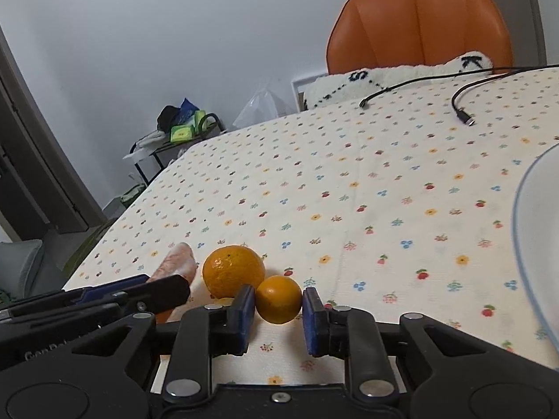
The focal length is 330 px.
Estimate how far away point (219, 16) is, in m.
1.493
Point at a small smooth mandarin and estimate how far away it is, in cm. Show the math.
Location: (279, 299)
Edges: (277, 324), (279, 275)
Size in the image = √((279 - 277)² + (324 - 275)²) = 49 px
Real size ≈ 2.1 cm
Depth = focal length · real size / size in the image = 330 · 2.1 / 49 = 14.1 cm
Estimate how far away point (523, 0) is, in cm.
98.4
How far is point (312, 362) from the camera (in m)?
0.157
